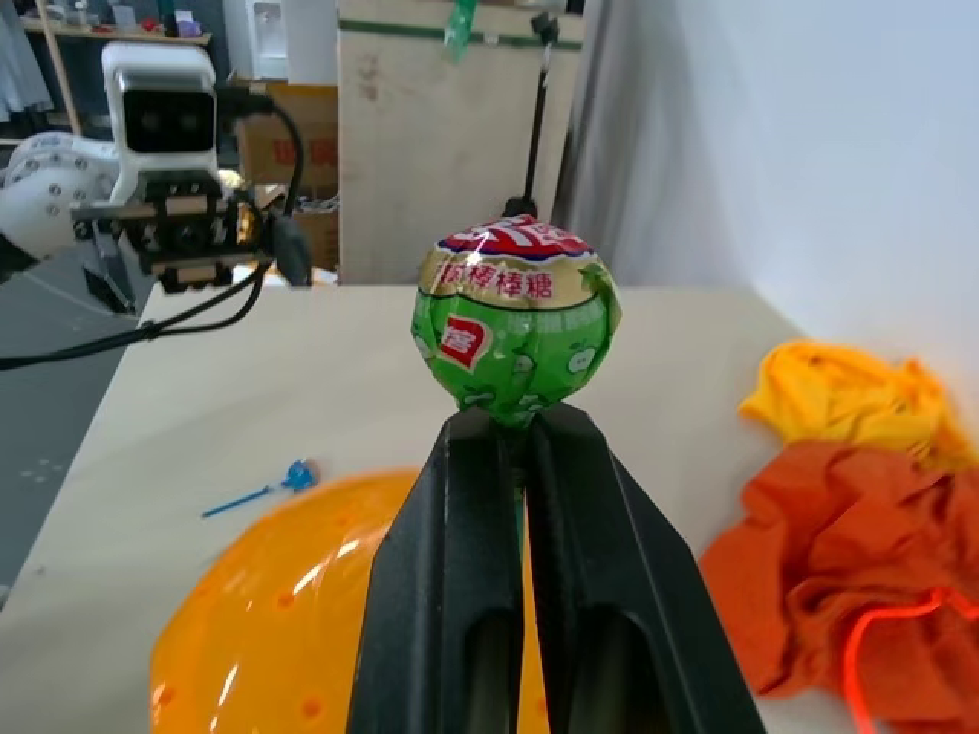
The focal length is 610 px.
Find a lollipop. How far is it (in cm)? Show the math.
Pixel: (514, 321)
Opposite edges: (431, 371), (596, 254)
Span in pixels = √((596 - 431)² + (371 - 254)²) = 202 px
True span ≈ 2.8 cm
Distance = focal length × true span / span in pixels = 610 × 2.8 / 202 = 8.5 cm
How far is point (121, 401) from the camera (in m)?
0.500
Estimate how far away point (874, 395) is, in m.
0.573
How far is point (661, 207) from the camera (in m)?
1.082
